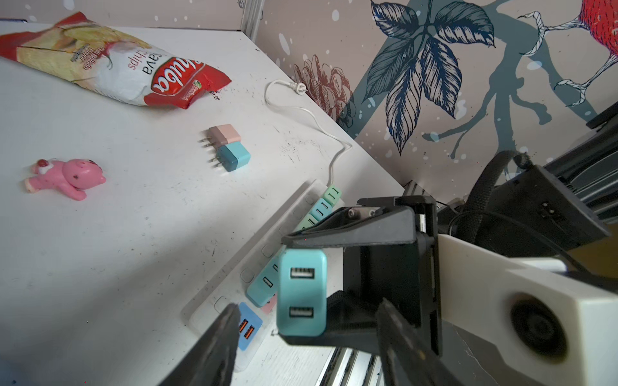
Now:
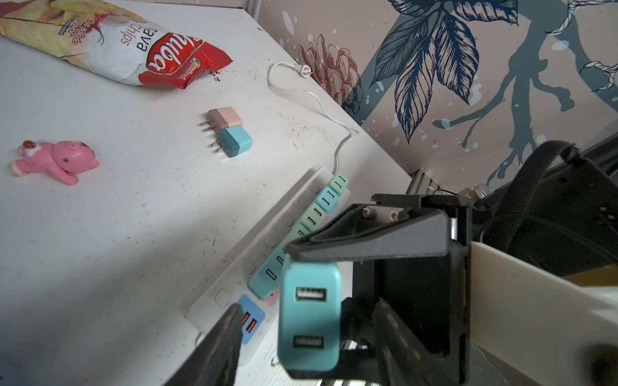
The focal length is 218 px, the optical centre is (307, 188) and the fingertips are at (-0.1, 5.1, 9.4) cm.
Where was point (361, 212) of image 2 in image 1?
[347, 213]
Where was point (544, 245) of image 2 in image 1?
[503, 236]
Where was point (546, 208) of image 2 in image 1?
[504, 206]
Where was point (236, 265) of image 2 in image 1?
[234, 275]
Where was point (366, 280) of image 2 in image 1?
[353, 274]
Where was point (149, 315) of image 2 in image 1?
[151, 323]
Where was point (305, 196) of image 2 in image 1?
[300, 208]
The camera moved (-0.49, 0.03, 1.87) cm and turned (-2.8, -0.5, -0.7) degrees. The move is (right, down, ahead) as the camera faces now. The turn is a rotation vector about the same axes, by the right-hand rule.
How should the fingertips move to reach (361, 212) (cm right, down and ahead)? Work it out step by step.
In image 1: (347, 213)
Lens distortion: small
Without the rotation = (347, 213) rotated by (2.8, 0.5, 0.7) degrees = (349, 203)
Parallax in x = 349 - 361 = -12 px
Pixels from centre = 349 - 307 = 42 px
Depth = (focal length · move right - pixels from centre · move ahead) / parallax = (218 · (-0.49) - 42 · 1.87) / (-12) = (-106.82 - 78.54) / (-12) = -185.36 / (-12) = 15.4 cm
Right of the camera = (x - centre x) · depth / focal length = (361 - 307) · 15.4 / 218 = 3.8 cm
Down from the camera = (y - centre y) · depth / focal length = (212 - 188) · 15.4 / 218 = 1.7 cm
Offset = (right, down, depth) - fingertips = (3.8, 1.7, 15.4) - (-0.1, 5.1, 9.4) = (3.9, -3.4, 6.0) cm
Is that point where the fingertips would close? no
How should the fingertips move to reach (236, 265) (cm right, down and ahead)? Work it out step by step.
In image 1: (234, 275)
Lens distortion: small
Without the rotation = (234, 275) rotated by (2.8, 0.5, 0.7) degrees = (236, 262)
Parallax in y = 262 - 265 = -3 px, too small to triangulate
Depth ≈ 25.8 cm
Right of the camera ≈ -8.5 cm
Down from the camera ≈ 8.6 cm
Offset = (right, down, depth) - fingertips = (-8.5, 8.6, 25.8) - (-0.1, 5.1, 9.4) = (-8.4, 3.5, 16.4) cm
Is that point where the fingertips would close? no
